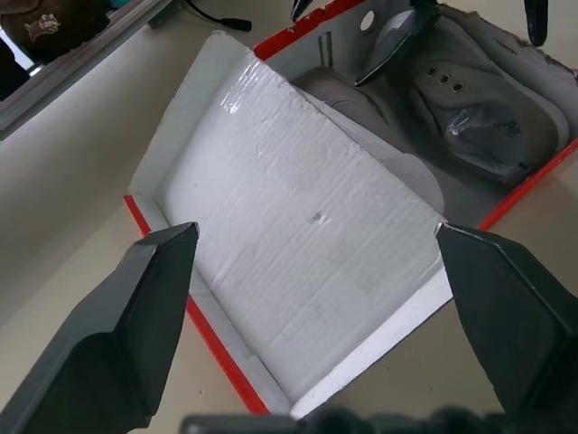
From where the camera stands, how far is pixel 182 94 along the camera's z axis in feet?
0.859

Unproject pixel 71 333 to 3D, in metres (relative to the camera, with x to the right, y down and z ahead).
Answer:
(-0.037, 0.020, 0.060)

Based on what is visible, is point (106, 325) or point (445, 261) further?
point (445, 261)

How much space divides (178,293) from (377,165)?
0.433ft

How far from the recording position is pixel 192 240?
10.1cm

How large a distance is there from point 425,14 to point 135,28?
0.278m

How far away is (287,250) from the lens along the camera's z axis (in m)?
0.213

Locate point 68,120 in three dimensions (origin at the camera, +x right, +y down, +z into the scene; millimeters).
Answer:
(-232, -103, 367)

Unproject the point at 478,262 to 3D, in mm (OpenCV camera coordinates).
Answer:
(45, 11, 84)

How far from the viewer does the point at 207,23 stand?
1.341ft

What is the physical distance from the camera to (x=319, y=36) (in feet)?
0.913

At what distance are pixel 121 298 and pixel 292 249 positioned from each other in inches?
5.94

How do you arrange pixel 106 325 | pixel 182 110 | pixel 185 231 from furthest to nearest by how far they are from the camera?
1. pixel 182 110
2. pixel 185 231
3. pixel 106 325

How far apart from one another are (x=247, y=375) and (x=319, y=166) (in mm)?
129

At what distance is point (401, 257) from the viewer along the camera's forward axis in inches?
6.99

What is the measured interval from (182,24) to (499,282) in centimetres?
45.0

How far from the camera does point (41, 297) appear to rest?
0.922 feet

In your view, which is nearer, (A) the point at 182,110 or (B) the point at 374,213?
(B) the point at 374,213

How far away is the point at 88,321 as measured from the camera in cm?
6.1

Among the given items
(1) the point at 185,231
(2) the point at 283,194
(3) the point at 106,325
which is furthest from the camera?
(2) the point at 283,194

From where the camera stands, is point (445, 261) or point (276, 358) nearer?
point (445, 261)

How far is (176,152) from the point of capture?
27.2cm

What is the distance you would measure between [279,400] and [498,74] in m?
0.251
